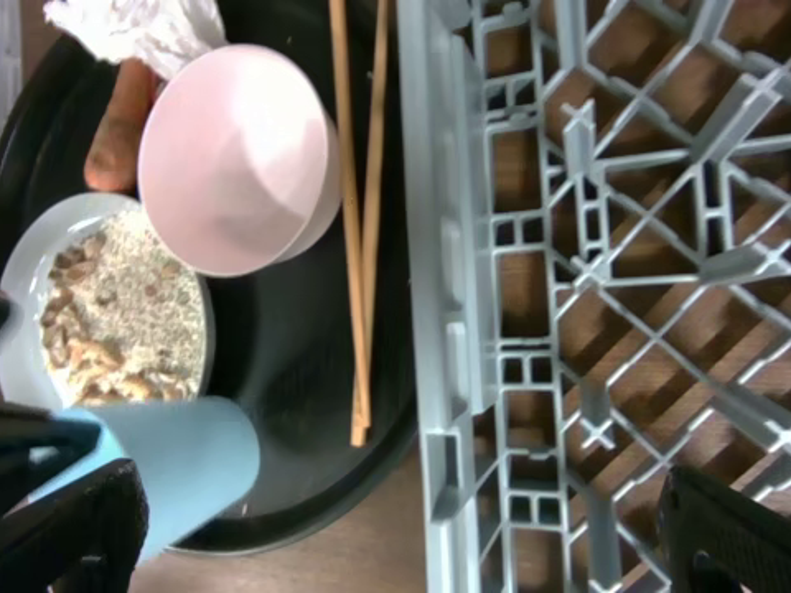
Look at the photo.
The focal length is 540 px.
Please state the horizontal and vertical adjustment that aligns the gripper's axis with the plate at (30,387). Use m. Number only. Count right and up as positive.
[-0.26, -0.15]
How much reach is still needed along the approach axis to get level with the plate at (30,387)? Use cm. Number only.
24
